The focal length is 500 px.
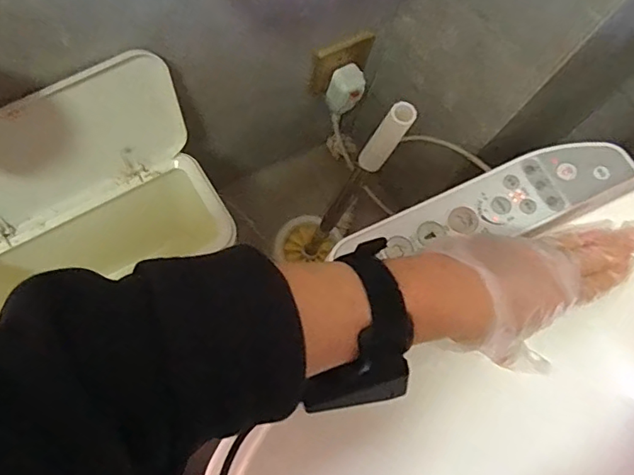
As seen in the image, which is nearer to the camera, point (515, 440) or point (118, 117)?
point (515, 440)

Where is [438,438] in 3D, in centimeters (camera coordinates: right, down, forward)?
(8.8, 15.2, 40.0)

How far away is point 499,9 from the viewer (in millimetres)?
570

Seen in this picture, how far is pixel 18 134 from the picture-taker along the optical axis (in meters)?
0.460

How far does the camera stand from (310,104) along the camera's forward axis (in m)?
0.782

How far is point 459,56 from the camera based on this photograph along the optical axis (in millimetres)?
652

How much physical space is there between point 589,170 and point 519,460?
24.2cm

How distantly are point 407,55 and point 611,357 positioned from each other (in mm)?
476

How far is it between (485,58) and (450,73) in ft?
0.211

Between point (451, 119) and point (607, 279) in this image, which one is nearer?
point (607, 279)

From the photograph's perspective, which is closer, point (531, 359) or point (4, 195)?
point (531, 359)

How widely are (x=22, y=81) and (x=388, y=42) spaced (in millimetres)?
505

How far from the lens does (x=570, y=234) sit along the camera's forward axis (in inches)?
16.36

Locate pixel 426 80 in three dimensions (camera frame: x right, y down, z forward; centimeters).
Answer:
(13.9, -21.1, 71.7)

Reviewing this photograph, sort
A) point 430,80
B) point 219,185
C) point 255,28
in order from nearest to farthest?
point 255,28
point 430,80
point 219,185

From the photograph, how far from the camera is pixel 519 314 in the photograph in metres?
0.331

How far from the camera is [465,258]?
335mm

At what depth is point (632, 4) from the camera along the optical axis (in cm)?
47.9

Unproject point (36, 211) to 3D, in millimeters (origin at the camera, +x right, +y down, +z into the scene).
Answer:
(-325, -32, 530)

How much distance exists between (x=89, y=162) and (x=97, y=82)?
3.89 inches

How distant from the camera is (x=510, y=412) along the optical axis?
0.401 m

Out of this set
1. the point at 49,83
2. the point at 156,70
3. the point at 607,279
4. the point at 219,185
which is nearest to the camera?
the point at 607,279

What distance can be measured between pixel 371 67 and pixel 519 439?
569 millimetres
